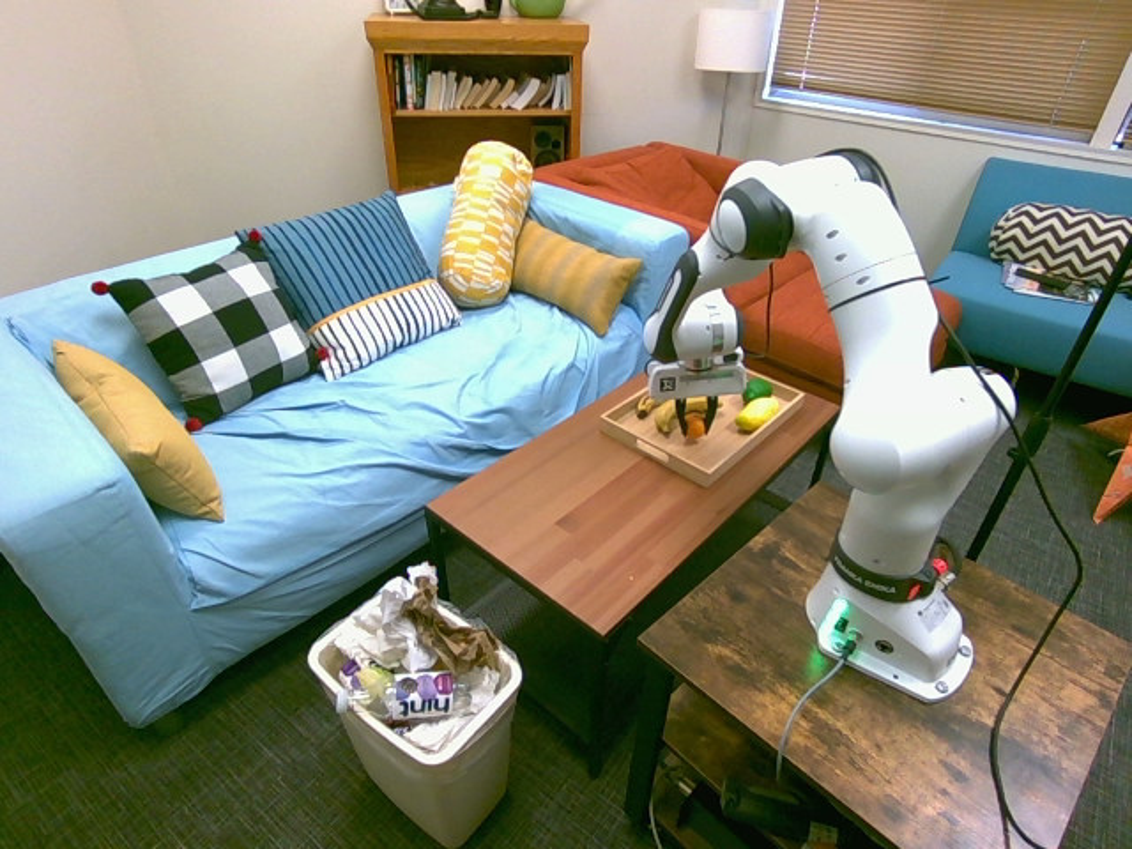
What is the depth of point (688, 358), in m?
1.265
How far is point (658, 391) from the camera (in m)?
1.430
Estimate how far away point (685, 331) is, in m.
1.229
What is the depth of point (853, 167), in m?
0.881
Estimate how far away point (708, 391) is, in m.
1.435
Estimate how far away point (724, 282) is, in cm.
110.7
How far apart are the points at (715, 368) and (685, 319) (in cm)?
24.7
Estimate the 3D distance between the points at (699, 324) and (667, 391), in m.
0.220
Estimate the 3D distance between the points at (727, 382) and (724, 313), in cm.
21.1
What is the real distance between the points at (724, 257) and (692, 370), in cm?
35.8
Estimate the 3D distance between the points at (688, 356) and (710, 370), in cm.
16.1
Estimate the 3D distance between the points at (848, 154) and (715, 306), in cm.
40.5
